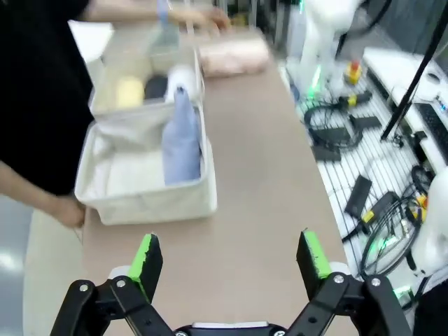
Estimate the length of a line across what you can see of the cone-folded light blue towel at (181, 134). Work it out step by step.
Real size ≈ 8.0 cm
Edge pixels: (162, 136), (199, 134)
Size in the image = √((199 - 162)² + (136 - 134)²) = 37 px
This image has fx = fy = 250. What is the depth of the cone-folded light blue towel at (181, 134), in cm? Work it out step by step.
Depth = focal length × real size / size in the image = 250 × 8.0 / 37 = 54.1 cm
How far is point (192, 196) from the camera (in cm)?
47.3
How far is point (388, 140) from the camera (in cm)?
83.5
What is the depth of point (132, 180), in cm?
60.3
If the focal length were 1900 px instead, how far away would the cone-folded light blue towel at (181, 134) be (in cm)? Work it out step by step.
Depth = focal length × real size / size in the image = 1900 × 8.0 / 37 = 410.8 cm
